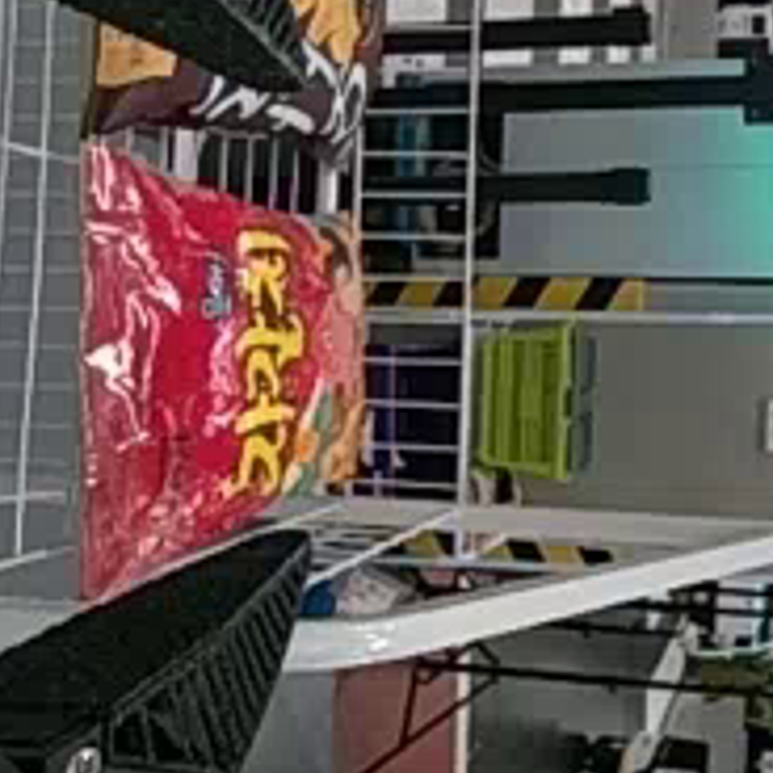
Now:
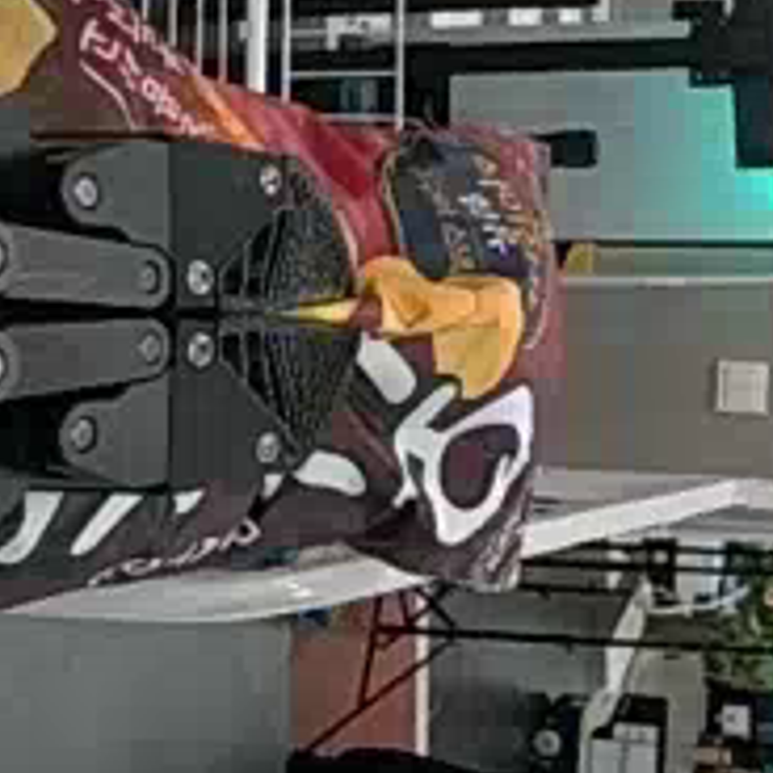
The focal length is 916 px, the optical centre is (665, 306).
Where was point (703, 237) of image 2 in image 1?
[753, 274]
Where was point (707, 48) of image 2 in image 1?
[764, 86]
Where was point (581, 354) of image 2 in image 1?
[629, 391]
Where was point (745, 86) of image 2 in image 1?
out of view
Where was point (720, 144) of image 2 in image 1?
out of view
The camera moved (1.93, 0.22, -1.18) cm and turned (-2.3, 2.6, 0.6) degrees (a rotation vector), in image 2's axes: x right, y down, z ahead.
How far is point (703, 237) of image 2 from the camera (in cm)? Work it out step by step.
In image 1: (753, 274)
Lens distortion: small
With the camera's turn undone = (753, 274) rotated by (2.3, -2.6, -0.6) degrees = (711, 237)
Shift in x = 711 − 703 = 8 px, too small to triangulate
Depth by eye ≈ 228.4 cm
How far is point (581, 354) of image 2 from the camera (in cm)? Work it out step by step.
In image 1: (629, 391)
Lens distortion: small
With the camera's turn undone = (629, 391) rotated by (2.3, -2.6, -0.6) degrees = (588, 355)
Shift in x = 588 − 581 = 7 px, too small to triangulate
Depth by eye ≈ 231.0 cm
